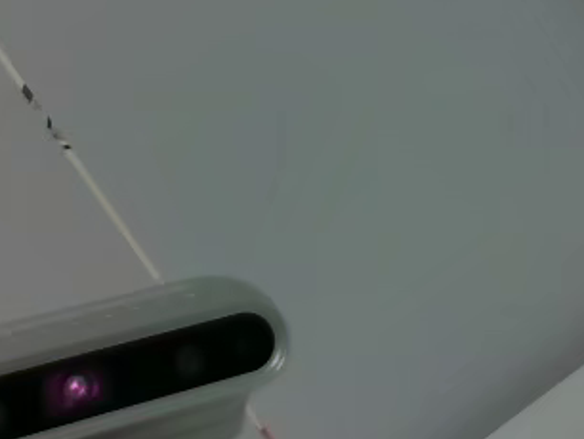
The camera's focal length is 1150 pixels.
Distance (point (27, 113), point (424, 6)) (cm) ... 24.8
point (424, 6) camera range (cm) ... 71.9
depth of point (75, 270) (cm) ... 69.0
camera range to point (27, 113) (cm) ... 67.2
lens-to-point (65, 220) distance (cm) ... 68.5
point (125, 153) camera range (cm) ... 68.6
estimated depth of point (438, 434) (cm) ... 76.0
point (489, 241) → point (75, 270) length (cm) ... 26.3
